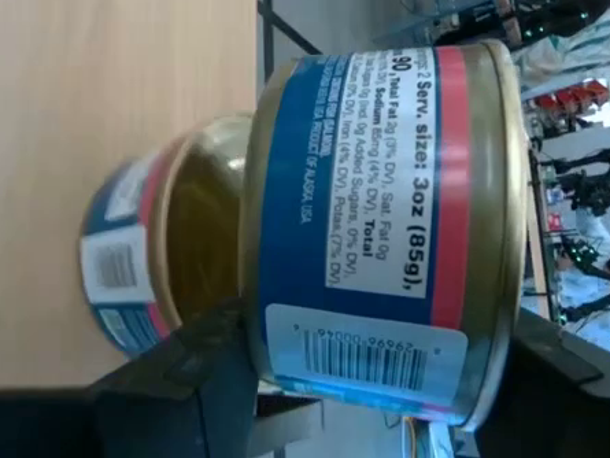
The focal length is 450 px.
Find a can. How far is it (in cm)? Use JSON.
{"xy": [385, 229], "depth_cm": 7.1}
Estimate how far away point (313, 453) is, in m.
1.862
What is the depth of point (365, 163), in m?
0.073
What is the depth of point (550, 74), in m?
3.669
